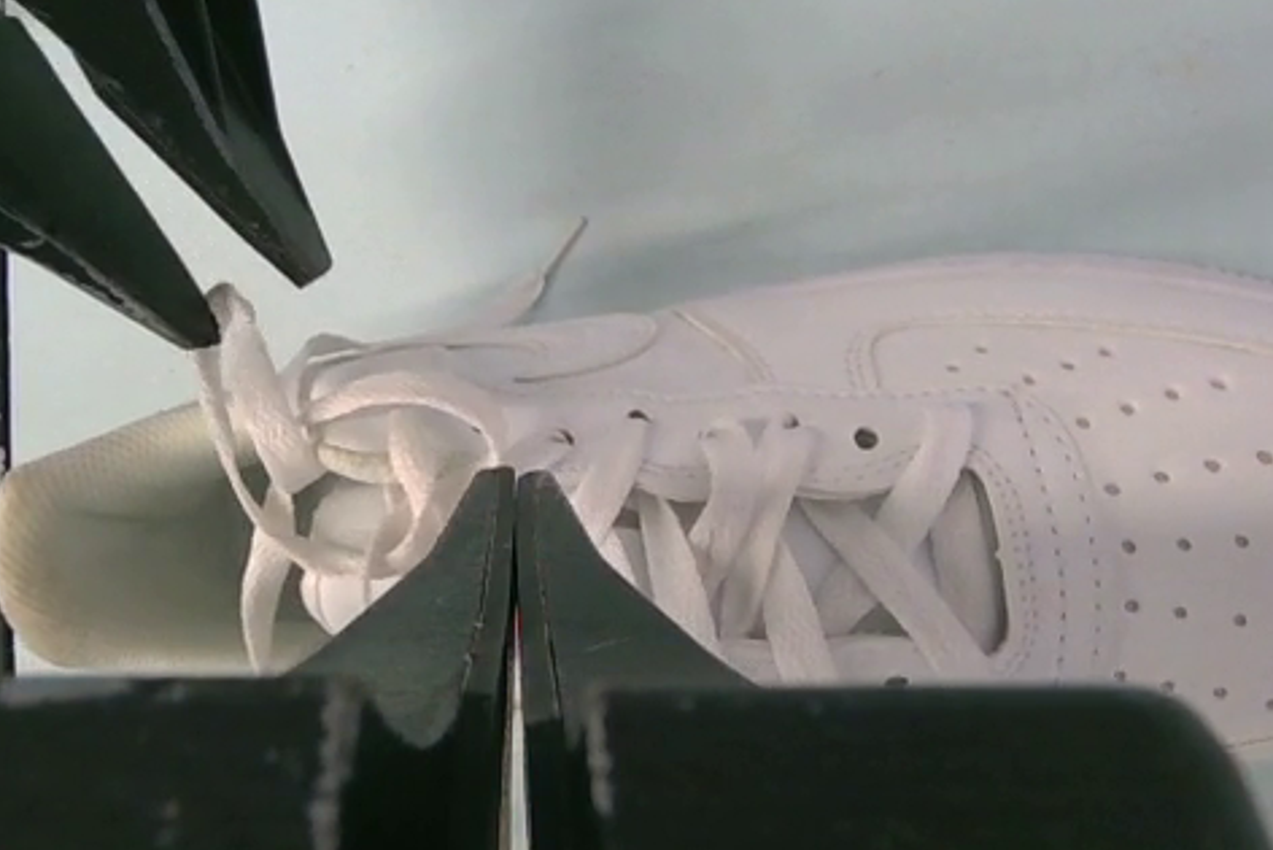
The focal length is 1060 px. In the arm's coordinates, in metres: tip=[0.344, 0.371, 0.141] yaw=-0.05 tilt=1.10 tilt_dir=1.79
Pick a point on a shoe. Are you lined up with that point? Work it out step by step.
Shoe: pixel (1007, 470)
Where the gripper would land if it went straight down: (601, 494)
Offset right in the image ≈ 0.060 m
Offset up in the image ≈ 0.003 m
Image right, in the arm's axes = (cos(yaw), sin(yaw)) = (cos(-0.05), sin(-0.05)) = (0.999, -0.050)
Image up, in the arm's axes = (-sin(yaw), cos(yaw)) = (0.050, 0.999)
Move = offset right × image right + offset up × image up = 0.060 × (0.999, -0.050) + 0.003 × (0.050, 0.999) = (0.060, 0.000) m
Target = tip + move = (0.344, 0.371) + (0.060, 0.000) = (0.404, 0.371) m
Distance to move = √(0.060² + 0.000²) = 0.060 m
Lined up (within 0.02 m)? 0.060 ≥ 0.02, so no
